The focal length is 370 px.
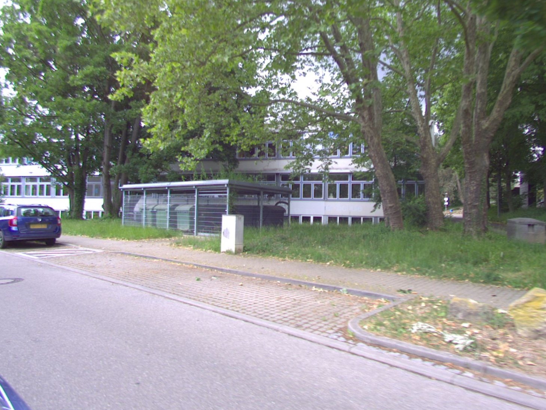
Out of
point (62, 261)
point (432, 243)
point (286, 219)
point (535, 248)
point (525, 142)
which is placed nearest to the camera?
point (535, 248)

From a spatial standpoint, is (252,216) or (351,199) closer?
(252,216)

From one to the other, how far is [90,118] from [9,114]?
8.97m

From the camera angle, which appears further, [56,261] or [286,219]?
[286,219]

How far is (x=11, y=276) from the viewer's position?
332 inches

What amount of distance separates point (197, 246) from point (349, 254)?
5.38 m

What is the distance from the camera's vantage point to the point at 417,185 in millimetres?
28091

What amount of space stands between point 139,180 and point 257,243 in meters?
14.7

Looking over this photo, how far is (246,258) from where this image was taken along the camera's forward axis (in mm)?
10388

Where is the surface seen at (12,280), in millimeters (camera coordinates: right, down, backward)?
(-5410, 1513, -8122)

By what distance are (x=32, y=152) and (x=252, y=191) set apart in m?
20.4

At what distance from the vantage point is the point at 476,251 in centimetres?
888

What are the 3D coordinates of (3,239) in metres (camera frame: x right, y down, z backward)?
(-9.05, 1.12, -13.12)

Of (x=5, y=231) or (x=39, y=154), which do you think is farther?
(x=39, y=154)

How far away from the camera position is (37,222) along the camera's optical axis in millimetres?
13317

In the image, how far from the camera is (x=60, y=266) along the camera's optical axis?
9.58m

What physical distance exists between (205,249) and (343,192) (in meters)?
30.6

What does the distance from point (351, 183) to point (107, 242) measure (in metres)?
22.8

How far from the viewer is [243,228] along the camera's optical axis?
1087 centimetres

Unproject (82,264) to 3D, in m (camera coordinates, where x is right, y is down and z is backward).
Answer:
(-4.92, 1.50, -10.00)

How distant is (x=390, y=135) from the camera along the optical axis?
16.1 meters

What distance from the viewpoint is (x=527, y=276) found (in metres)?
7.08

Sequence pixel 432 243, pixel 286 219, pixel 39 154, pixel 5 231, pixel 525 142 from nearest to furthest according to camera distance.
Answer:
pixel 432 243, pixel 5 231, pixel 286 219, pixel 525 142, pixel 39 154
